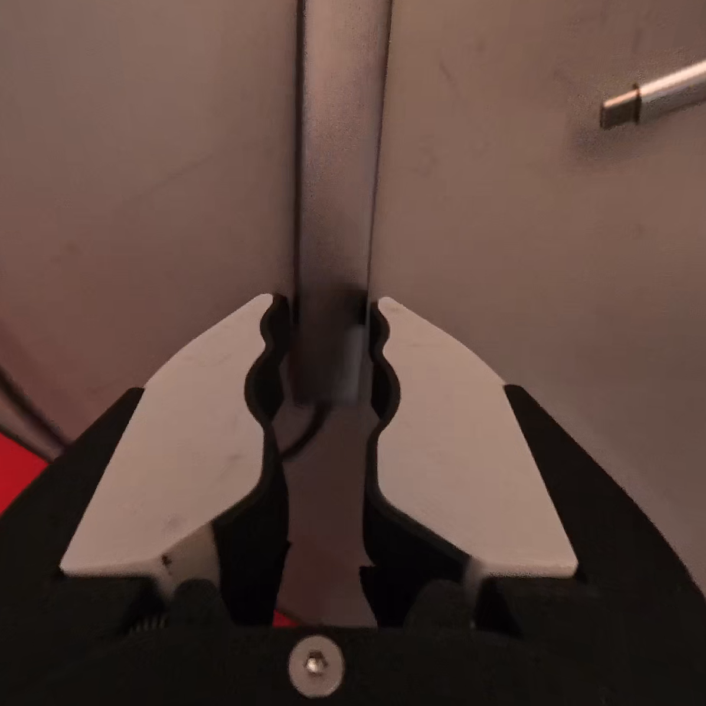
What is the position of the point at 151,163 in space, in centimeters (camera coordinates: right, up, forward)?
(-5.5, 5.2, 12.4)

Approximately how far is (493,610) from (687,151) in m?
0.135

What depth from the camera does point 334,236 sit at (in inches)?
5.04

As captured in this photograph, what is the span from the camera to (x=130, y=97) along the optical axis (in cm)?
11.6

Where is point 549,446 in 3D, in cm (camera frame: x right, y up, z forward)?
(3.3, -1.6, 8.3)

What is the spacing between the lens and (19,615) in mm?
57

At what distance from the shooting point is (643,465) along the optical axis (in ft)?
0.634

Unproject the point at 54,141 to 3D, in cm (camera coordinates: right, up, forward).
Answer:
(-7.9, 5.6, 12.0)

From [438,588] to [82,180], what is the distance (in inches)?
5.16

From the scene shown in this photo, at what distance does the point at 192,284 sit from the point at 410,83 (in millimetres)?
83

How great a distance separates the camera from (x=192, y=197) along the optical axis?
0.425ft

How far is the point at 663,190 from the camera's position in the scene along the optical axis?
0.139 m

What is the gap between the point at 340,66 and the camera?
0.353ft

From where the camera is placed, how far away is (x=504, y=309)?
15.5 cm

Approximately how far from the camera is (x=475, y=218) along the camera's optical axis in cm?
13.9
